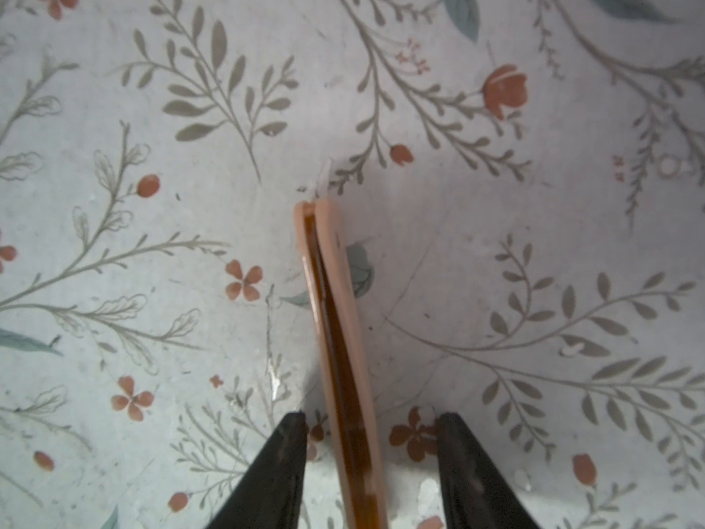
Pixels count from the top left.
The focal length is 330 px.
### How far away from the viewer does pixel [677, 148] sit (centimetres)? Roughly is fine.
8 centimetres

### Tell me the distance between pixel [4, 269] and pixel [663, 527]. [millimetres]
220 millimetres

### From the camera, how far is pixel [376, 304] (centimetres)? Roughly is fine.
10 centimetres

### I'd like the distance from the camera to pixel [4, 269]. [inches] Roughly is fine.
5 inches

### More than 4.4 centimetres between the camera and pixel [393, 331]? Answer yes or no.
yes

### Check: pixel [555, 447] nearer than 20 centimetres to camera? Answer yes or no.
yes

